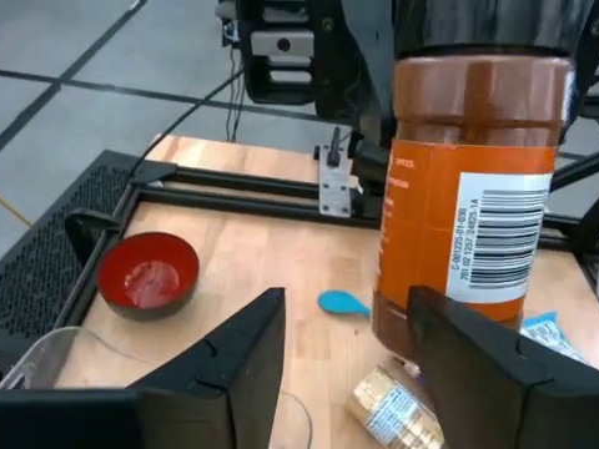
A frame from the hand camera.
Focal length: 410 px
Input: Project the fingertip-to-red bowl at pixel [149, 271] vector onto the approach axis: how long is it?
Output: 35.1 cm
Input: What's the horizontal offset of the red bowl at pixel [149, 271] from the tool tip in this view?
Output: left: 20.6 cm
